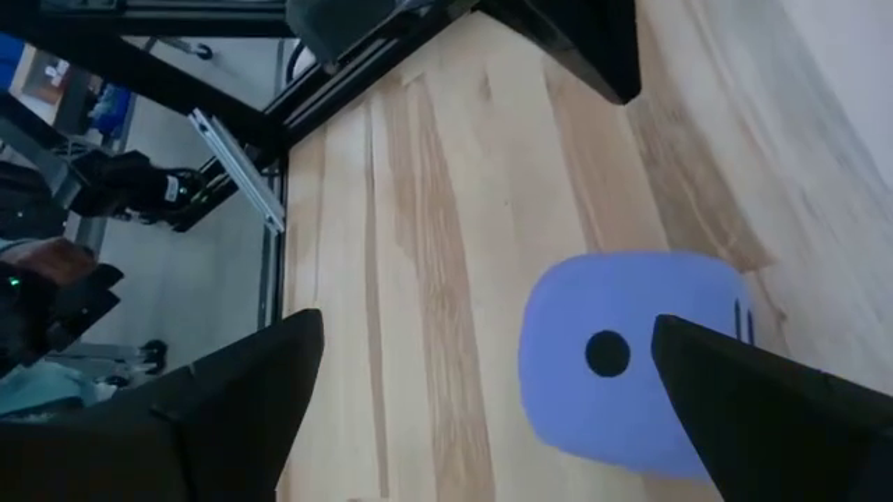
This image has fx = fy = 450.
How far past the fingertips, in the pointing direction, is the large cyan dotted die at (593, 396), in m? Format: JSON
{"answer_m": 0.040}
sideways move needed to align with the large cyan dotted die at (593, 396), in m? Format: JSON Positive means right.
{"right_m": 0.043}
